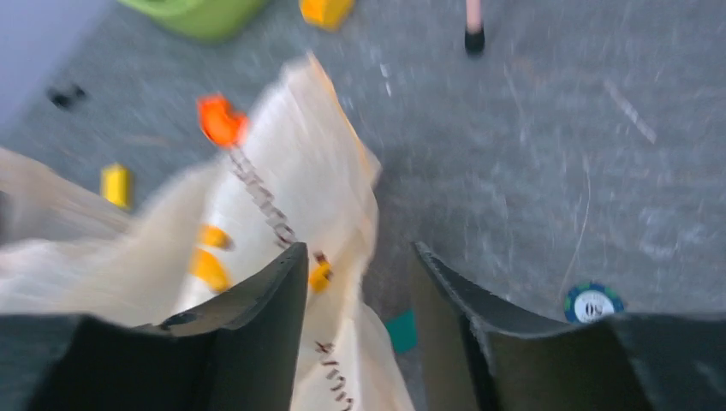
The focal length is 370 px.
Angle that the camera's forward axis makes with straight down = 25°
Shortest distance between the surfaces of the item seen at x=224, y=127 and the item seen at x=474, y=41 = 0.245 metres
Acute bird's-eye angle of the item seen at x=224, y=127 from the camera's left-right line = 44°
